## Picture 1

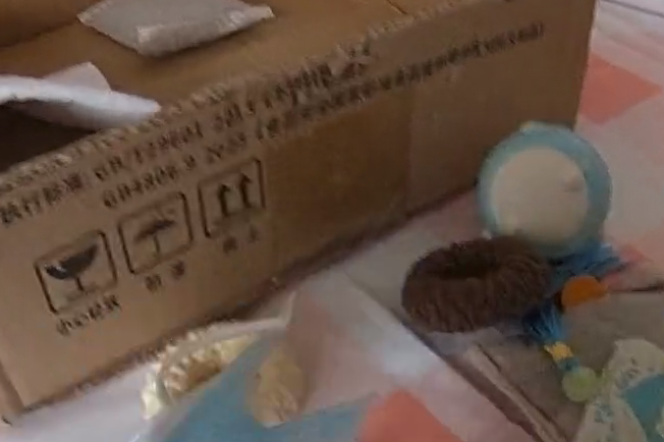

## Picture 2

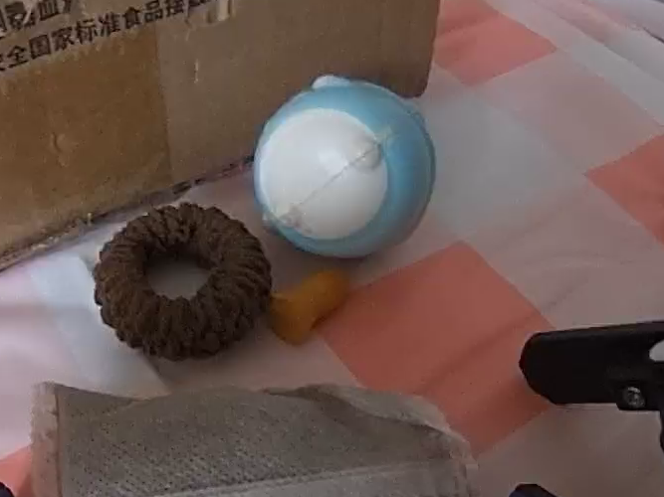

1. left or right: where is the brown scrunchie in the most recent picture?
Left.
